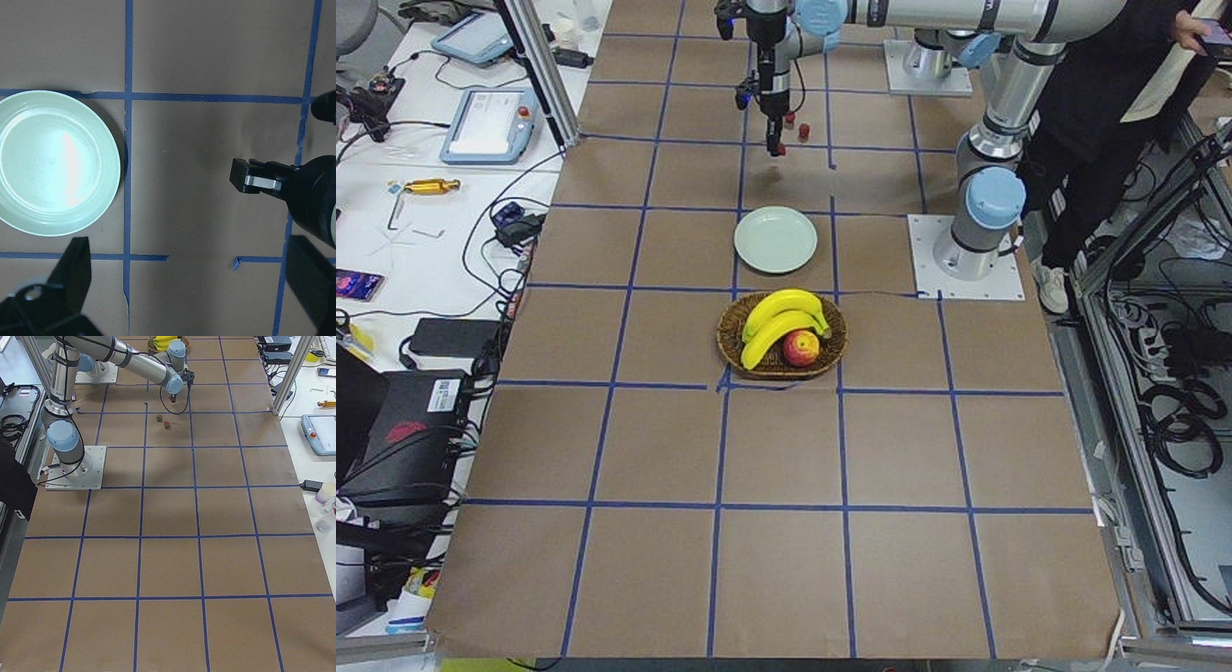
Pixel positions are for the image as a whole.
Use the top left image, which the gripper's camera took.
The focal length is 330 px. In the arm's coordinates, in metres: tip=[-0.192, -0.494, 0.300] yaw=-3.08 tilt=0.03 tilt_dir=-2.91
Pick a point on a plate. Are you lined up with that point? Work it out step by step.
Plate: at (11, 161)
Where the gripper would land: (170, 151)
Offset right in the picture ≈ -0.215 m
Offset up in the picture ≈ -0.007 m
Picture right, in the arm's axes = (cos(yaw), sin(yaw)) = (cos(-3.08), sin(-3.08)) = (-0.998, -0.062)
Picture up, in the arm's axes = (-sin(yaw), cos(yaw)) = (0.062, -0.998)
Move = offset right × picture right + offset up × picture up = -0.215 × (-0.998, -0.062) + (-0.007) × (0.062, -0.998) = (0.214, 0.020) m
Target = tip + move = (-0.192, -0.494) + (0.214, 0.020) = (0.022, -0.474) m
Length of the move = √(0.214² + 0.020²) = 0.215 m
Lined up (within 0.02 m)? 0.215 ≥ 0.02, so no
